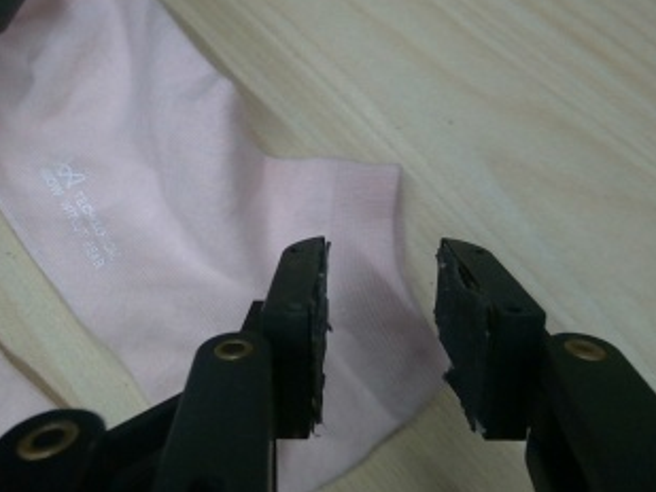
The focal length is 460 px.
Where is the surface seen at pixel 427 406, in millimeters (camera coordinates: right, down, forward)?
(26, 42, 121)

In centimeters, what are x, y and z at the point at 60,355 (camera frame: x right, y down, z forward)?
(-7.6, 3.1, 13.3)

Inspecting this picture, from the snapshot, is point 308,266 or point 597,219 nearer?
point 308,266

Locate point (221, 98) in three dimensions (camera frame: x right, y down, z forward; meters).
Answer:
(-0.032, -0.044, 0.140)

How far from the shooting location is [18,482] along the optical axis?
50mm

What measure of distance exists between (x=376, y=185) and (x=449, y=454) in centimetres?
7.7

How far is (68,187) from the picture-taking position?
0.481 ft

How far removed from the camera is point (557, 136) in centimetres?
13.7

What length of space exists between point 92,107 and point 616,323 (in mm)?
172

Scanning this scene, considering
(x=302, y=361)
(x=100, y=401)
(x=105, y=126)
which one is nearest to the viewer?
(x=302, y=361)

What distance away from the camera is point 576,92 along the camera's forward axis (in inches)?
5.52

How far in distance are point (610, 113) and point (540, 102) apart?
2.1 centimetres

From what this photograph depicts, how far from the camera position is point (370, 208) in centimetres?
13.6

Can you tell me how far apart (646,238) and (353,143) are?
8.9 cm

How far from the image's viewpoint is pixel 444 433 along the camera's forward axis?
0.389 feet

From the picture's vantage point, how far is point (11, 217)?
14.6 centimetres

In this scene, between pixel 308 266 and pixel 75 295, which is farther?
pixel 75 295

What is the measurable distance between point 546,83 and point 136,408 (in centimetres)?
15.4

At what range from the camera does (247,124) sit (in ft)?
0.474

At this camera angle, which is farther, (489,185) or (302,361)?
(489,185)

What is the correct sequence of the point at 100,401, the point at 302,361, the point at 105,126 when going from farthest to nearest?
the point at 105,126 > the point at 100,401 > the point at 302,361

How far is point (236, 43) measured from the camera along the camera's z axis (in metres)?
0.155
